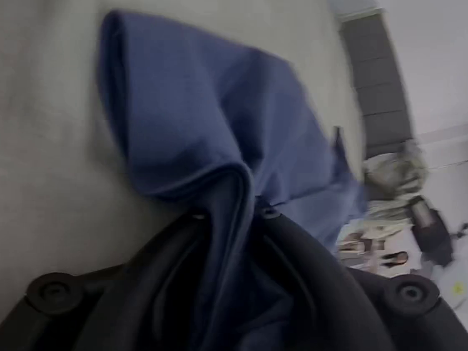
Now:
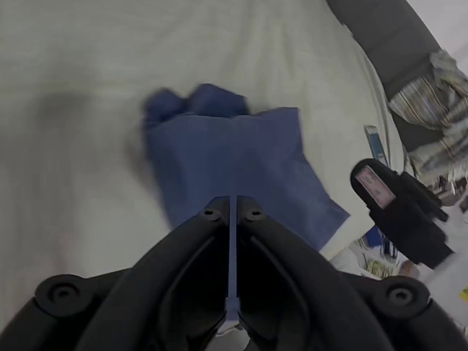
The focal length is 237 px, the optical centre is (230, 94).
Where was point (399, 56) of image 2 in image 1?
[384, 130]
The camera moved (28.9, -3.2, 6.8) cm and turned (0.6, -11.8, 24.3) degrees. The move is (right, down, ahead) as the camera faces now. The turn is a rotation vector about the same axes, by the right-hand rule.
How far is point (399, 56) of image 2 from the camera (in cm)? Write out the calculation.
Match in image 1: (384, 130)
Lens distortion: too large to triangulate
Depth ≈ 70.9 cm
